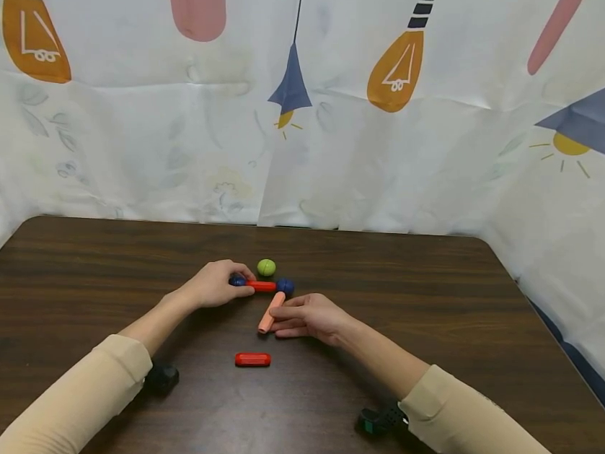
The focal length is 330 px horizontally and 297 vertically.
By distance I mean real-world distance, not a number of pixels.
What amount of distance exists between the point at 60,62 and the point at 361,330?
23.87 inches

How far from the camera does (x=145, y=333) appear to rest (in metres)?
0.393

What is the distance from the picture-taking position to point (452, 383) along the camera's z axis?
1.332 feet

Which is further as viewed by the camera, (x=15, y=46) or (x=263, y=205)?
(x=263, y=205)

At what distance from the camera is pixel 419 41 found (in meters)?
0.491

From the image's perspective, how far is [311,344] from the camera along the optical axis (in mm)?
538

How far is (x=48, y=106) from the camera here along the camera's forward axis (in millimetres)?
503

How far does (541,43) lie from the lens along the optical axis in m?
0.510

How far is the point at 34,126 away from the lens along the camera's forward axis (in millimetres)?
523

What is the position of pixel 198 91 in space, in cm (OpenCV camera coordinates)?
(-16.8, -24.1, 52.2)

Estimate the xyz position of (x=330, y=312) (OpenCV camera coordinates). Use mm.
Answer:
(38, 136, 486)

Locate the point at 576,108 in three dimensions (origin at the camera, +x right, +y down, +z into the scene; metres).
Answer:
(0.453, -0.220, 0.613)

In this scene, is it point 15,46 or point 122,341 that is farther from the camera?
point 15,46

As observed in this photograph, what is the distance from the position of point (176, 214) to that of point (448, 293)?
1.843 ft

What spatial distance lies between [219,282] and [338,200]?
0.341m

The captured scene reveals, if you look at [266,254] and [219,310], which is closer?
[219,310]

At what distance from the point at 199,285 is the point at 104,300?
19.7cm

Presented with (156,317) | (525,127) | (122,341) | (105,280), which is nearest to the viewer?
(122,341)

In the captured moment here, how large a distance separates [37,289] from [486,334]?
30.41 inches

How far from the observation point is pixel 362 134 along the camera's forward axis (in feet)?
2.025

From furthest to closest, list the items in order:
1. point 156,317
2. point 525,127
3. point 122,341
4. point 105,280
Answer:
point 525,127 > point 105,280 > point 156,317 > point 122,341

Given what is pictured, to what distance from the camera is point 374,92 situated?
51.9 cm

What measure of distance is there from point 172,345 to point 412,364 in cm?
34.4
